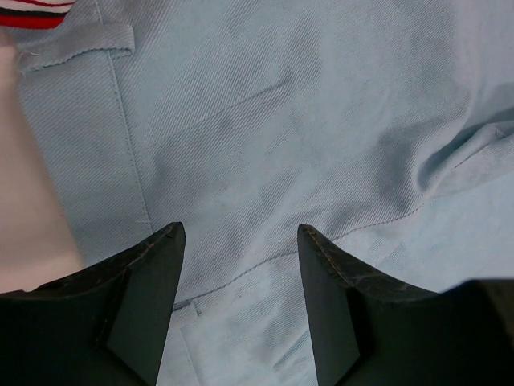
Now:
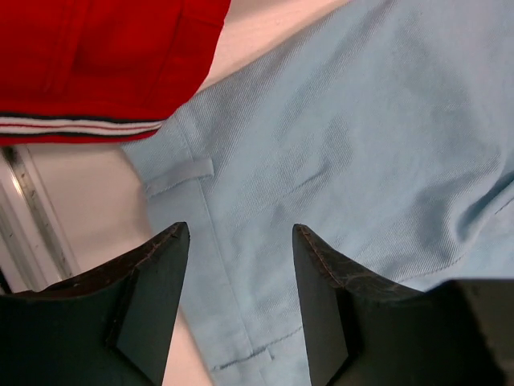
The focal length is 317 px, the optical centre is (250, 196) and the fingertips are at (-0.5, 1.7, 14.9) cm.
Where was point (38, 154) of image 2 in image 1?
out of view
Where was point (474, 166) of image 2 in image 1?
[442, 111]
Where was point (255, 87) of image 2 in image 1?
out of view
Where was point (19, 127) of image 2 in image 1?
out of view
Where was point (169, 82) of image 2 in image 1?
out of view
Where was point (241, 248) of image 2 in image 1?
[168, 170]
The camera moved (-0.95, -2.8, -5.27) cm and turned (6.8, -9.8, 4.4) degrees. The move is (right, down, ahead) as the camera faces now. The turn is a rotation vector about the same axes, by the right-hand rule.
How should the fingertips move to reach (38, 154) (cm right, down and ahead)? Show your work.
Same point in image 1: out of view, so can't triangulate
Depth by eye ≈ 20.8 cm
Right of the camera ≈ -14.1 cm
Down from the camera ≈ -2.7 cm
Offset = (right, down, depth) - fingertips = (-14.1, -2.7, 20.8) - (-0.5, 1.7, 14.9) = (-13.6, -4.4, 5.9) cm
Between the fingers? no
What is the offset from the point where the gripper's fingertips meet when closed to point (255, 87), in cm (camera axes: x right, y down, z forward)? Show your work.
Same point in image 1: out of view, so can't triangulate
Depth by eye ≈ 23.5 cm
Right of the camera = (x - centre x) × depth / focal length = (255 - 250) × 23.5 / 317 = 0.4 cm
Down from the camera = (y - centre y) × depth / focal length = (87 - 196) × 23.5 / 317 = -8.1 cm
Offset = (right, down, depth) - fingertips = (0.4, -8.1, 23.5) - (-0.5, 1.7, 14.9) = (0.9, -9.8, 8.6) cm
Between the fingers? no
